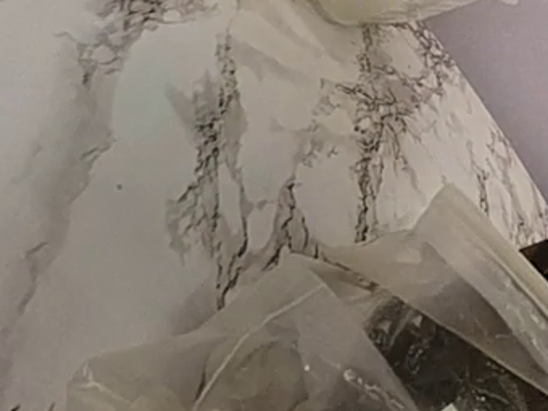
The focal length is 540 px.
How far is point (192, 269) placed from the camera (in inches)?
7.12

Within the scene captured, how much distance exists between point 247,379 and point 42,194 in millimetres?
83

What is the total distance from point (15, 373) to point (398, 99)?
0.331 metres

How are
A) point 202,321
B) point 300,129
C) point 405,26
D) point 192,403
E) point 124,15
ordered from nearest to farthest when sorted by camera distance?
point 192,403 → point 202,321 → point 124,15 → point 300,129 → point 405,26

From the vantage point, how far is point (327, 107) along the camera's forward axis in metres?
0.301

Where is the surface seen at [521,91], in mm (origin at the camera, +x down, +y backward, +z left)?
(-138, -596, -295)

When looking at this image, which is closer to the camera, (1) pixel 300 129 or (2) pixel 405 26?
(1) pixel 300 129

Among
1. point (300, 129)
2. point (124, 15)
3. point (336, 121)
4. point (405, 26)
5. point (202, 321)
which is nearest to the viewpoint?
point (202, 321)

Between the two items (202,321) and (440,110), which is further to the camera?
(440,110)

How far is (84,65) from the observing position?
186 mm

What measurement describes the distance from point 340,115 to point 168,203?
0.152m

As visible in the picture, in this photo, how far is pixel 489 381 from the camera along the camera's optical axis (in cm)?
12.0

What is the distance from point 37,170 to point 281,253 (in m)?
0.102

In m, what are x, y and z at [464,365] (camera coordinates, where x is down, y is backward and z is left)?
(0.038, -0.121, -0.046)

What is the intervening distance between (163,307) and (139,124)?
6.9 cm

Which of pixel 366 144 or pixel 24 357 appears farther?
pixel 366 144

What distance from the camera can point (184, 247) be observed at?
182 millimetres

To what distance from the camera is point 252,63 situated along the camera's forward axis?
267mm

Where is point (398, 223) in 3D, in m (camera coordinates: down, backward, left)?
(0.010, -0.301, -0.070)

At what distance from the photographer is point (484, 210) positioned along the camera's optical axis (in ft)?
1.395

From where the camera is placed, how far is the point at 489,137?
20.98 inches

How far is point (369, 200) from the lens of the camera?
11.31 inches

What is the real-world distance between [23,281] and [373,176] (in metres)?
0.211
